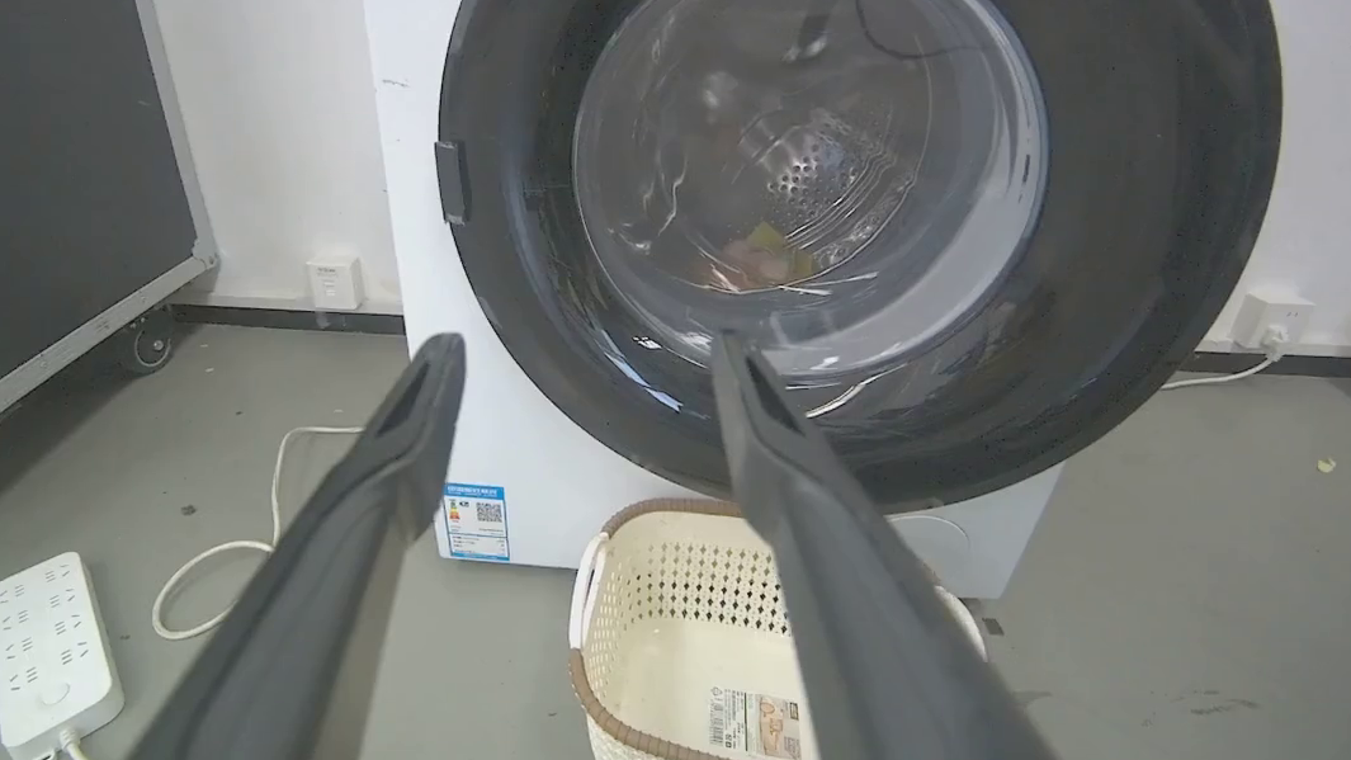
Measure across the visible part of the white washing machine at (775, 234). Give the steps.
Real size ~ 57.6 cm
Edges: (395, 234), (1255, 234)
Apparent size = 1255 - 395 = 860 px
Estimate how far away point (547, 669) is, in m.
0.619
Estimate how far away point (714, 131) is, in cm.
49.7
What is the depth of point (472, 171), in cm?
46.9
